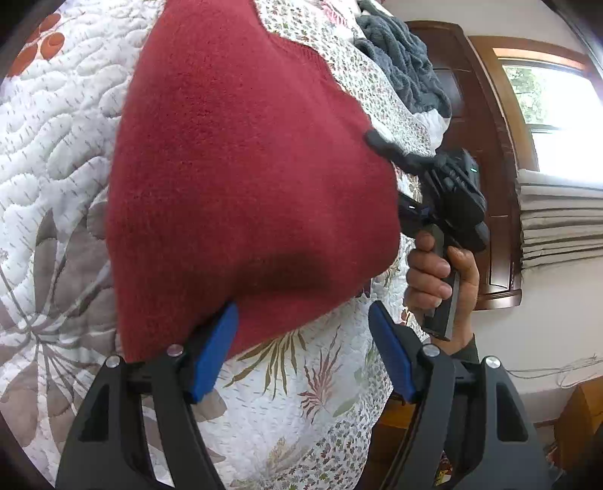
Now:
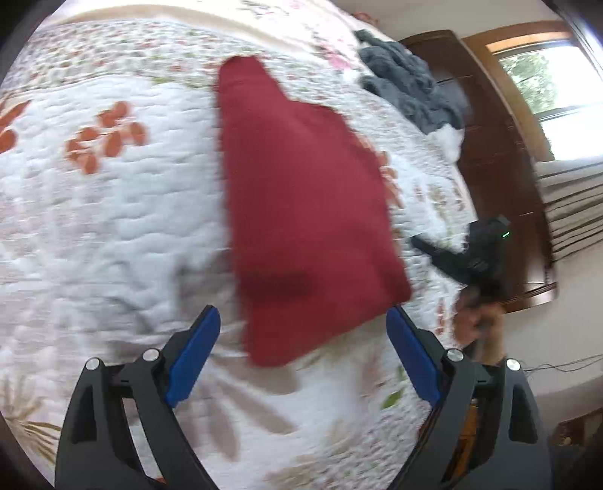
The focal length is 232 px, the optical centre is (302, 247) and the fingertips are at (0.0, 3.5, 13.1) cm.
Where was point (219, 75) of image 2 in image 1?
out of view
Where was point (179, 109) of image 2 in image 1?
[115, 17]
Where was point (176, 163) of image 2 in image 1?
[81, 76]
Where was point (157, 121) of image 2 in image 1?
[81, 29]
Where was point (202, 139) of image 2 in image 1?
[130, 49]
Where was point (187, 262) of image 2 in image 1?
[58, 220]
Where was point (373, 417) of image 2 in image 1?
[324, 428]
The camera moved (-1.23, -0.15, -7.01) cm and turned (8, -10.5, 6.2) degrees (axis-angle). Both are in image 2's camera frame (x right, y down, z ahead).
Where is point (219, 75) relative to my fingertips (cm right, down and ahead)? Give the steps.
In image 1: out of view, so can't triangulate
Depth ≈ 19.1 cm
Right of the camera ≈ -9.2 cm
Down from the camera ≈ -19.1 cm
From the fingertips = (right, down, depth) - fingertips = (-9.2, -19.1, 19.1) - (0.0, 3.5, 13.1) = (-9.2, -22.6, 6.0) cm
Would the fingertips close on that exact spot? no
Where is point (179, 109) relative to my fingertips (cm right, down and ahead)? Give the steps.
In image 1: (115, 17)
Lens distortion: too large to triangulate
Depth ≈ 15.3 cm
Right of the camera ≈ -10.6 cm
Down from the camera ≈ -11.9 cm
From the fingertips = (right, down, depth) - fingertips = (-10.6, -11.9, 15.3) - (0.0, 3.5, 13.1) = (-10.6, -15.4, 2.2) cm
Would the fingertips close on that exact spot? no
